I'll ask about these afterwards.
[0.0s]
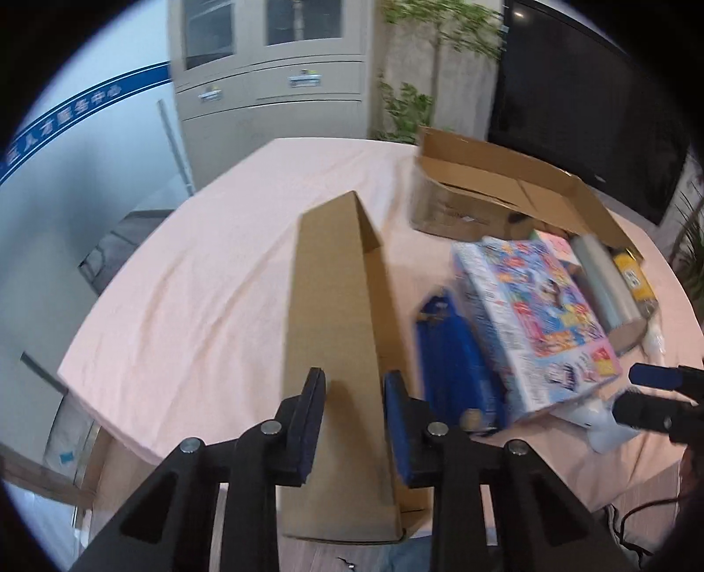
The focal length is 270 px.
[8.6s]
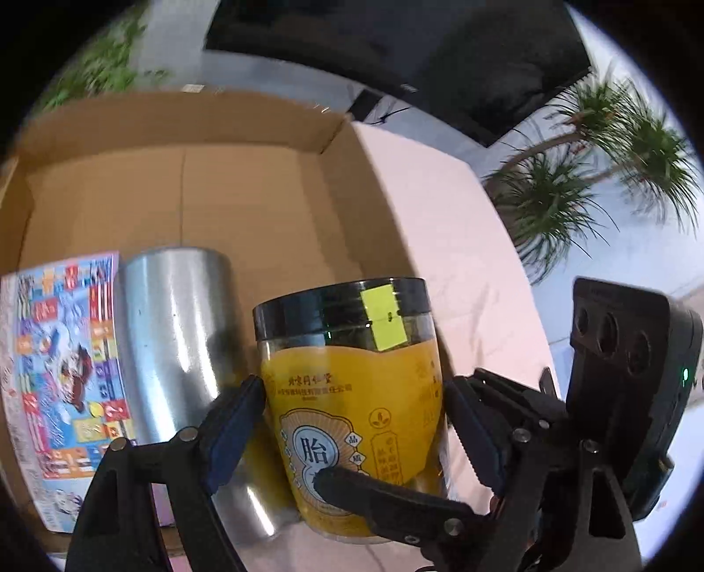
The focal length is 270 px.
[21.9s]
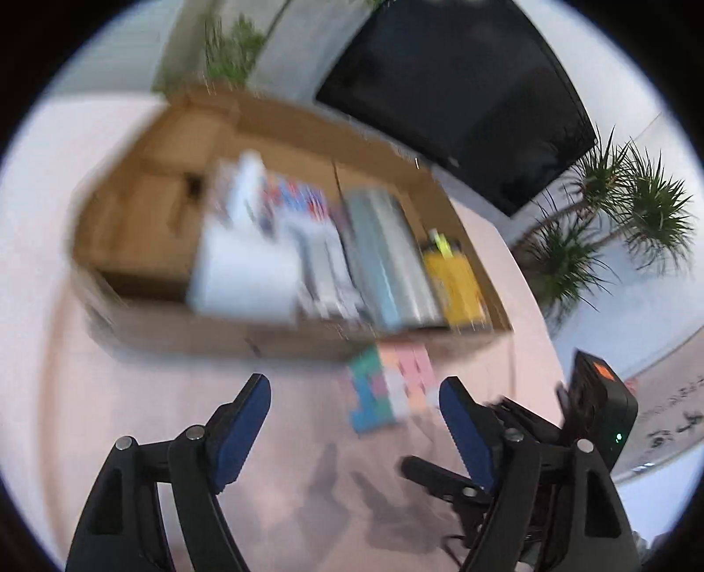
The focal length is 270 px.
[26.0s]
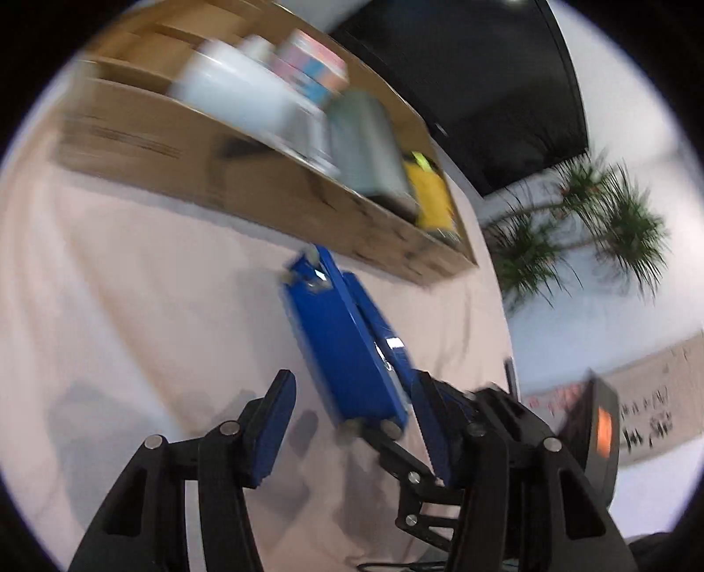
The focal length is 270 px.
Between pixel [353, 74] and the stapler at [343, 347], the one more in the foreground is the stapler at [343, 347].
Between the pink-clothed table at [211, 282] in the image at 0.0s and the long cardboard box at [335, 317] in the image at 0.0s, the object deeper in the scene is the pink-clothed table.
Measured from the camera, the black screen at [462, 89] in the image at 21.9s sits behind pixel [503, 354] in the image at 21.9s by 18.6 centimeters.
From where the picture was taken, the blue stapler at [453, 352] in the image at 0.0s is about 19.1 centimeters away.
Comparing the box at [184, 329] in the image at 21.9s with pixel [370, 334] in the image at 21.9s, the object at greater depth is pixel [370, 334] in the image at 21.9s.
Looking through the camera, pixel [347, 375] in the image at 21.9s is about 26.1 centimeters away.
